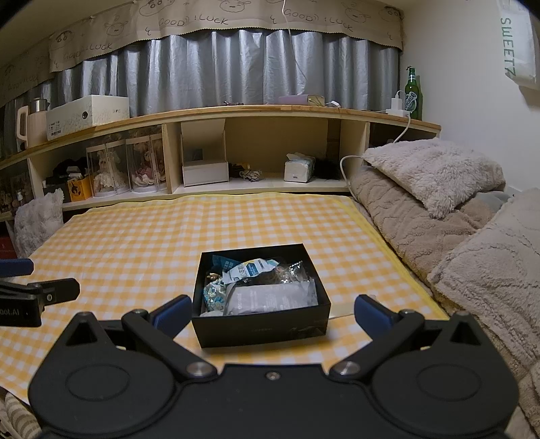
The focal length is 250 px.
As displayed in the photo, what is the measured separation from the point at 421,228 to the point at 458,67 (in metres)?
0.73

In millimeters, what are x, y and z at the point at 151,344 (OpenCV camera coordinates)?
(-38, 33, 64)

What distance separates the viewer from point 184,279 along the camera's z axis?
1.613ft

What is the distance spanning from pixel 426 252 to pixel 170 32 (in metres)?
1.25

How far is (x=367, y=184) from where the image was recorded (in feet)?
2.48

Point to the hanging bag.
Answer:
[518,40]

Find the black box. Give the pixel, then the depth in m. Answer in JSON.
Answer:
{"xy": [260, 326], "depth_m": 0.333}

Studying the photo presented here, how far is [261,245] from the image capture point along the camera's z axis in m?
0.60

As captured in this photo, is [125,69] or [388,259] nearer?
[388,259]

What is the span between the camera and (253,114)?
2.415 feet

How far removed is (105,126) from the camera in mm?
666

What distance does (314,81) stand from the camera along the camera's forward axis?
99.8 centimetres

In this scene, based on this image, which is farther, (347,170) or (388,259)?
(347,170)

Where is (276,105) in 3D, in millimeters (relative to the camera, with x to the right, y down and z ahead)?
(2, -412, 731)

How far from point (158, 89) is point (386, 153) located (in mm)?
966

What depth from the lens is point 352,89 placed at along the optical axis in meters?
1.00

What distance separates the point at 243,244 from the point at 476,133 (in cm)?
87.9

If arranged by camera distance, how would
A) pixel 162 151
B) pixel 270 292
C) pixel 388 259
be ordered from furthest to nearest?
pixel 162 151 > pixel 388 259 > pixel 270 292

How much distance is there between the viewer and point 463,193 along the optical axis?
19.63 inches
